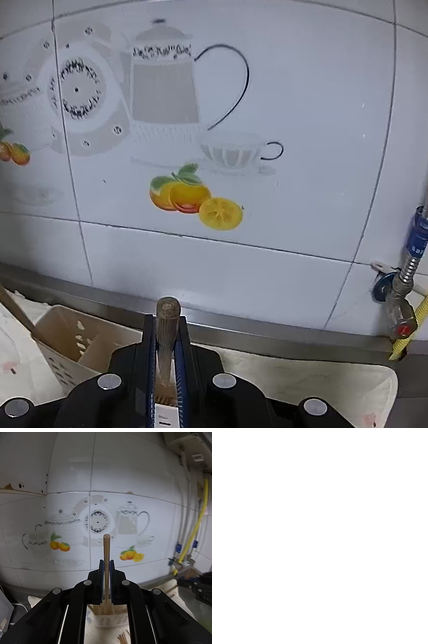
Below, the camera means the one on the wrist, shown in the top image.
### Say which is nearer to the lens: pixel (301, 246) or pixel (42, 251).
pixel (301, 246)

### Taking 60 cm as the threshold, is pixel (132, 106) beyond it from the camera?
no

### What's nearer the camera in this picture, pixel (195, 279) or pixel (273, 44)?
pixel (273, 44)

